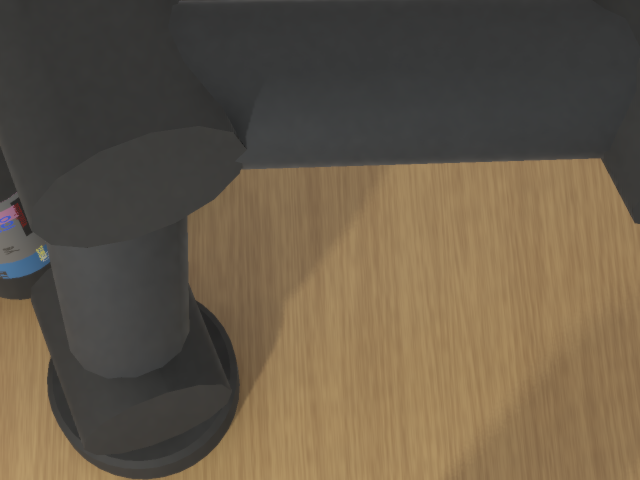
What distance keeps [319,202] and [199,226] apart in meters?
0.08

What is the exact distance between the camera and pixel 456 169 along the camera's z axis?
105.4 centimetres

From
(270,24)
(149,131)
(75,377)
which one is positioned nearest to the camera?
(149,131)

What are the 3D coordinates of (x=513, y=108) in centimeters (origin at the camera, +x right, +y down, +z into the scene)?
(7.7, -5.2, 62.6)

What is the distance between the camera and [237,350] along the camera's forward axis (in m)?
1.01

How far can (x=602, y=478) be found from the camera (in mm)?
975

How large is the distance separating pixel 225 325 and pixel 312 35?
426 millimetres

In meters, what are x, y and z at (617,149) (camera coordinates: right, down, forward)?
(0.122, -0.037, 0.643)

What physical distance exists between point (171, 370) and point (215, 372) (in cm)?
3.0

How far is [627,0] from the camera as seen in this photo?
2.085ft

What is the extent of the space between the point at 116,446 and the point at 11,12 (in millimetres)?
371

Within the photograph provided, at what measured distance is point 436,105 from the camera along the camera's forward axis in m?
0.62

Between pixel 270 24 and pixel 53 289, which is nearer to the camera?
pixel 270 24

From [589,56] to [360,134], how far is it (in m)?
0.10

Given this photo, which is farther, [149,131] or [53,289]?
[53,289]

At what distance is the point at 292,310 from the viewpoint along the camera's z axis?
101.8 cm

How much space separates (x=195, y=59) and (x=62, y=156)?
0.215ft

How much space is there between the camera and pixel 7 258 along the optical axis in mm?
954

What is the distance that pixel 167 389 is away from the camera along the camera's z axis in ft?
2.82

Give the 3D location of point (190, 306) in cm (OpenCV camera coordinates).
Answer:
(-7.4, 3.8, 90.1)

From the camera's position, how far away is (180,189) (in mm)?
631

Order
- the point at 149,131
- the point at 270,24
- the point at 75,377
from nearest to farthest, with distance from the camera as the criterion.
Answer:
1. the point at 149,131
2. the point at 270,24
3. the point at 75,377
